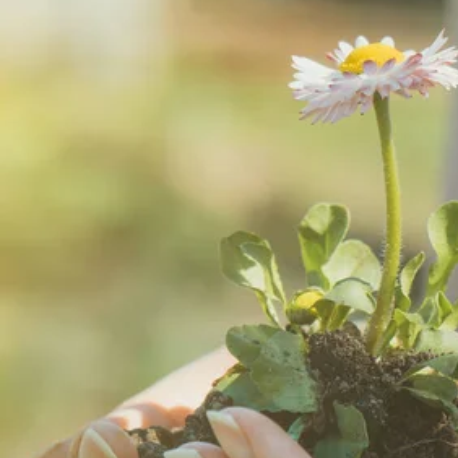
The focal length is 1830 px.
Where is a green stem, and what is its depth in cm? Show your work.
Pixel: (392, 231)
Opposite edges: (379, 351), (388, 101)
Apparent span = sqrt((388 - 379)^2 + (351 - 101)^2) = 250 px
Real span: about 5.7 cm
Distance from the camera = focal length * real span / apparent span = 1830 * 5.7 / 250 = 41.7 cm
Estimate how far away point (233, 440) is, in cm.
38.4
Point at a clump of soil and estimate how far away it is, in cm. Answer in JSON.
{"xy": [397, 453], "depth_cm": 41.8}
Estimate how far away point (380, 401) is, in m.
0.416
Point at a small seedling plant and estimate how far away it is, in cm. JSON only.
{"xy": [374, 335], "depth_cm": 42.4}
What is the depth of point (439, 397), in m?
0.411
